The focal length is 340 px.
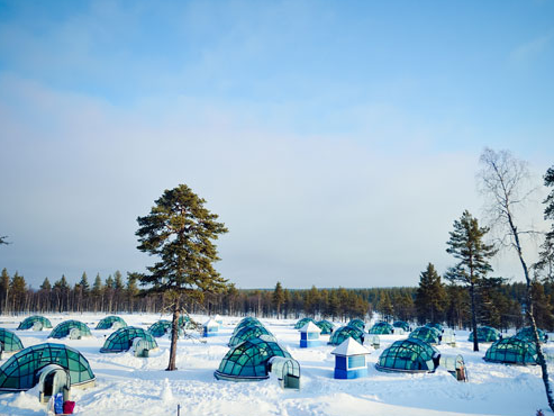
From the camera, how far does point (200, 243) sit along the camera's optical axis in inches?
928

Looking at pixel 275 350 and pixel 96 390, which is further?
pixel 275 350

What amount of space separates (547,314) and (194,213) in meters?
58.8

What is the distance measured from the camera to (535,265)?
15.3 m

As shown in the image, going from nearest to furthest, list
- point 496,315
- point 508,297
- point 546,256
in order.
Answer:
1. point 546,256
2. point 496,315
3. point 508,297

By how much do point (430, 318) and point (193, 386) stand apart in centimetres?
5636

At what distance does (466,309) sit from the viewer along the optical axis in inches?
2005

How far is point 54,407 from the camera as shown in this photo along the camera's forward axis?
14638 mm

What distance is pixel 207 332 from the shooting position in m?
45.7

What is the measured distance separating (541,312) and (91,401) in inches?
2653

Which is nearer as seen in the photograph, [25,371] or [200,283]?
[25,371]

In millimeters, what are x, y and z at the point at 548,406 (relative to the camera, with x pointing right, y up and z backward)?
(13165, -9621, -14953)

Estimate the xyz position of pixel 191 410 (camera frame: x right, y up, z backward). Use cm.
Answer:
(-365, -883, -1481)

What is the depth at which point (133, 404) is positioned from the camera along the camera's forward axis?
15590 mm

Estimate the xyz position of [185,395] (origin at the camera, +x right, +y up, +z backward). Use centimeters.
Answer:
(-451, -943, -1717)

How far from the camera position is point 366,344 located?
37.8m

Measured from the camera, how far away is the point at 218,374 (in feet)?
68.4

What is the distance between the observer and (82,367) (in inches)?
748

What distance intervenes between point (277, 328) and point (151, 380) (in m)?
41.4

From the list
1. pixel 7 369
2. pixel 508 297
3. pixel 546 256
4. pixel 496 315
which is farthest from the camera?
pixel 508 297

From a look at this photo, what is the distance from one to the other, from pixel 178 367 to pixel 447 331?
3631cm

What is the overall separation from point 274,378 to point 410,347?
1042 centimetres
